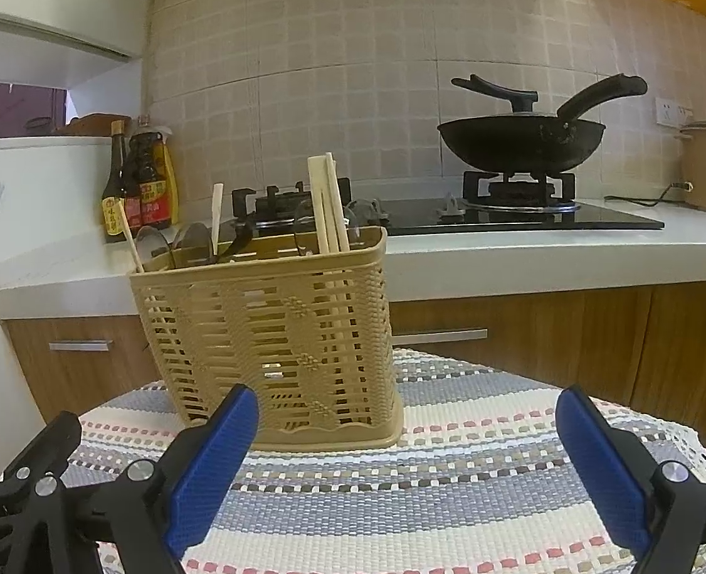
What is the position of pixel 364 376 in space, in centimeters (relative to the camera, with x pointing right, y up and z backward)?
(0.7, -5.8, -24.7)

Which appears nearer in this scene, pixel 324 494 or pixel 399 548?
pixel 399 548

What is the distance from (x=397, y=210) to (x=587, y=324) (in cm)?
35.8

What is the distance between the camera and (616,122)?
2.649 feet

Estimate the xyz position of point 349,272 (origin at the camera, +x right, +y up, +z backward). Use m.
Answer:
(-0.002, 0.008, -0.221)

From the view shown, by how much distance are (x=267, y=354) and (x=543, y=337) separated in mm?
311

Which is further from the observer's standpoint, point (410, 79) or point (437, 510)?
point (410, 79)

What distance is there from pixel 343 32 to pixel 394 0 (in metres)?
0.157

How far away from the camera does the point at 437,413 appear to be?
0.947ft

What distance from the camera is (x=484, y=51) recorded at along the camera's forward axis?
80.1 centimetres

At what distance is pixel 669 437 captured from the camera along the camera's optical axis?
0.196m

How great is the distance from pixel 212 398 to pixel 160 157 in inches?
32.38

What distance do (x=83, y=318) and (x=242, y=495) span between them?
376mm

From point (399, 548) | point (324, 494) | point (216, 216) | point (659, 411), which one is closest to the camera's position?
point (399, 548)

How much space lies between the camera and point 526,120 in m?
0.489

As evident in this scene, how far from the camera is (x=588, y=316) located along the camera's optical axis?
1.266 feet

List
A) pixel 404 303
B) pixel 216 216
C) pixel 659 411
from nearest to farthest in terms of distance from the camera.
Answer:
pixel 216 216
pixel 404 303
pixel 659 411

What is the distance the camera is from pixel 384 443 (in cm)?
26.1

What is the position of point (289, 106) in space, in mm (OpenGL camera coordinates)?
(-170, 447, -889)

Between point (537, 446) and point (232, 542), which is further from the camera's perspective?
point (537, 446)

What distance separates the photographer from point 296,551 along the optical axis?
0.603 feet

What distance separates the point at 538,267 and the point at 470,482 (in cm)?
23.3

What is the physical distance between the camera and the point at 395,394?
27.5 cm
